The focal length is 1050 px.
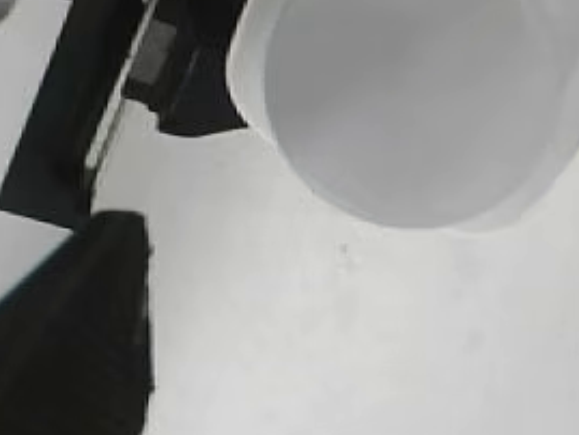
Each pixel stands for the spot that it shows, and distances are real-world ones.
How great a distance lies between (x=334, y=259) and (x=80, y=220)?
0.081 m

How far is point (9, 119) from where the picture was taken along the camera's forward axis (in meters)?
0.301

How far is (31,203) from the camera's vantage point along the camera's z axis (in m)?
0.226

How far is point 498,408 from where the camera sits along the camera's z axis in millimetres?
291

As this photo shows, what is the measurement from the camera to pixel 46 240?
1.024 ft

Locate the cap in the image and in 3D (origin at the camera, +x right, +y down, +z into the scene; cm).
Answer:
(405, 72), at (1.4, -1.8, 12.8)

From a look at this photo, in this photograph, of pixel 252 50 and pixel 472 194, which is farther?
pixel 252 50

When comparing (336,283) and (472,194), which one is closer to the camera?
(472,194)

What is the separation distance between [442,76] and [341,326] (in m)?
0.174

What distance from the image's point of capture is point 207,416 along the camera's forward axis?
31.9 cm

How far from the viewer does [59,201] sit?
227 mm

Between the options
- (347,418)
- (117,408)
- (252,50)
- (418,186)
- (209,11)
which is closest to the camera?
(117,408)

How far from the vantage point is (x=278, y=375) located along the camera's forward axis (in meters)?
0.307

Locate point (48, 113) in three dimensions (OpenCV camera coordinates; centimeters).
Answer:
(-4.8, -2.1, 21.6)

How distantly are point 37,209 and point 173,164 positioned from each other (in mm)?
69

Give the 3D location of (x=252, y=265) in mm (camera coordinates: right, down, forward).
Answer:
(-10, 13, 296)

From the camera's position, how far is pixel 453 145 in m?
0.130
